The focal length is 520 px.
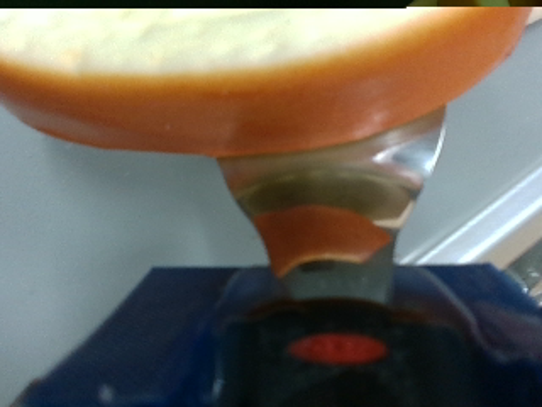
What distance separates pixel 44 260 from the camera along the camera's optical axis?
0.15 m

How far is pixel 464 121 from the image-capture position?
149mm

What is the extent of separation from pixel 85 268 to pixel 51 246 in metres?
0.01

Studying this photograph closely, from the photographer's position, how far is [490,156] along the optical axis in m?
0.14

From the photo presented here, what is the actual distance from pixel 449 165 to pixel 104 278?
0.10 m

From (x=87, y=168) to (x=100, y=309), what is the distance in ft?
0.14

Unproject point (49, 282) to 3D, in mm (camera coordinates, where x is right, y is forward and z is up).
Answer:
(-67, 151, -23)

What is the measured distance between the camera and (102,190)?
0.516ft

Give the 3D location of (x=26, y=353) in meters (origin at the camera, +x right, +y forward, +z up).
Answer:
(-0.071, 0.146, -0.042)

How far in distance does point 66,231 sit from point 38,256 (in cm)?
1.1

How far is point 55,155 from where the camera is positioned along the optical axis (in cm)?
16.3

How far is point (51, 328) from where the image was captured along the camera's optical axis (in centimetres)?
14.7

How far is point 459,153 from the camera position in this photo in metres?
0.15

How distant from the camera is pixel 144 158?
0.16 metres

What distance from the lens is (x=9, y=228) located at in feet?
0.52

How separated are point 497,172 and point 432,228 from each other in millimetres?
24

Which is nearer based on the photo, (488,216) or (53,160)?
(488,216)

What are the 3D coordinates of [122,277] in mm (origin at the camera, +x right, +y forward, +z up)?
(-45, 149, -21)
